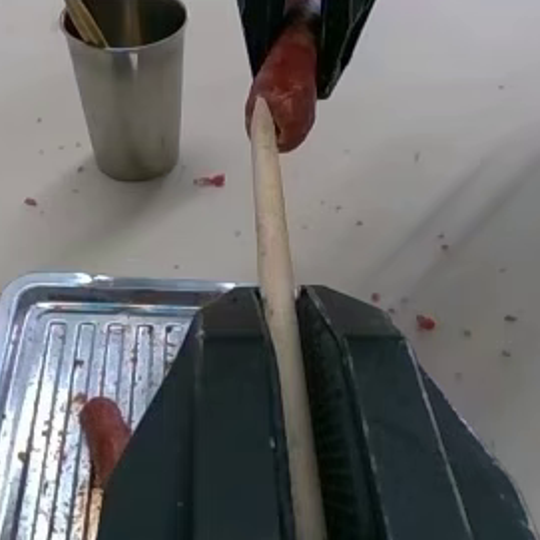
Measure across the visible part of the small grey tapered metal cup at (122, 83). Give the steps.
Physical size ≈ 5.0 cm
Endpoints: (76, 83), (182, 83)
Size in pixels = 182 − 76 = 106 px
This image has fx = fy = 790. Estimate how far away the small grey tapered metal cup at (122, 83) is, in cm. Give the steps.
Depth = focal length × physical size / size in pixels = 790 × 5.0 / 106 = 37.3 cm
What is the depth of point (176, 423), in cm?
7.0
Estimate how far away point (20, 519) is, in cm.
26.5
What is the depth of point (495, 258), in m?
0.358
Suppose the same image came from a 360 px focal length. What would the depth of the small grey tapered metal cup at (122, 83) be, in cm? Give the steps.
Depth = focal length × physical size / size in pixels = 360 × 5.0 / 106 = 17.0 cm
